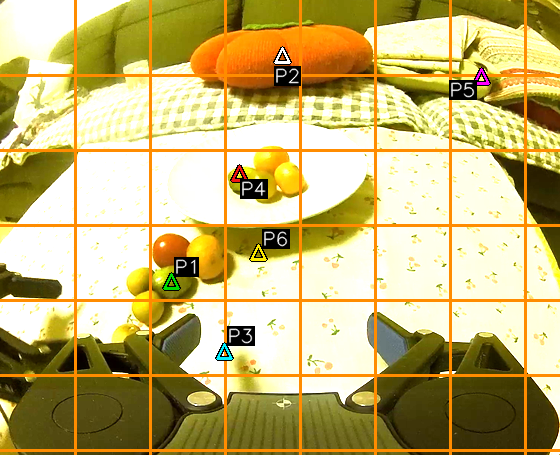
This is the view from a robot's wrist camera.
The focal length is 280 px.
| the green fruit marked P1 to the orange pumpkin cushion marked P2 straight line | 38.0 centimetres. |
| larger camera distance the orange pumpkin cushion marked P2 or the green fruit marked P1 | The orange pumpkin cushion. |
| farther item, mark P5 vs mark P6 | Mark P5. |
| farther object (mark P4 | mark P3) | Mark P4. |
